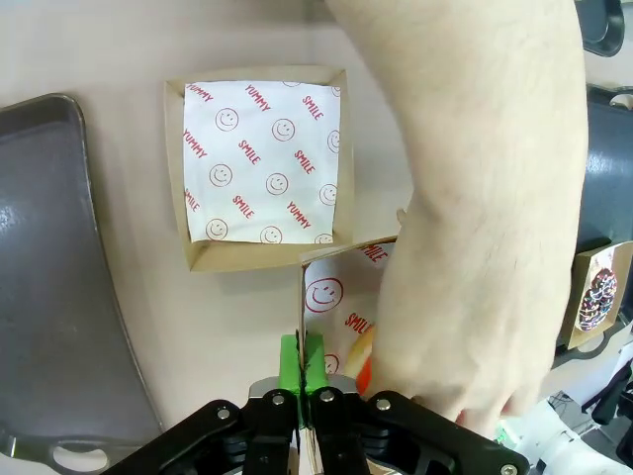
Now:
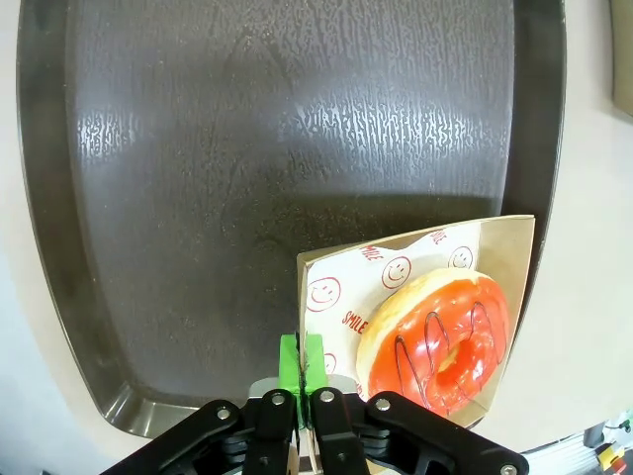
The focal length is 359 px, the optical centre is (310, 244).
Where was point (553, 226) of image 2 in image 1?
[177, 343]
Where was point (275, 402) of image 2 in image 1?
on the gripper
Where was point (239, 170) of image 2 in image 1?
out of view
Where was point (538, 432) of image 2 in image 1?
out of view
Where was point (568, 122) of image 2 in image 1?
[159, 274]
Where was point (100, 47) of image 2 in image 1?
out of view
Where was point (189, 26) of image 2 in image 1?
out of view
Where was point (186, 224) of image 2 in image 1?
out of view
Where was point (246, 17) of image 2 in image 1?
out of view
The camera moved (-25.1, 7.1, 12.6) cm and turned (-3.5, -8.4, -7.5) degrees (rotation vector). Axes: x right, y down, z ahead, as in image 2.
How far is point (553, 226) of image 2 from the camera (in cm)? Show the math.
Same point in image 1: (177, 343)
Lens distortion: too large to triangulate
Depth by eye ~ 20.5 cm
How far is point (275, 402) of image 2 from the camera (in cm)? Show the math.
Same point in image 1: it moves with the camera, so can't triangulate
Depth by eye ~ 10.2 cm
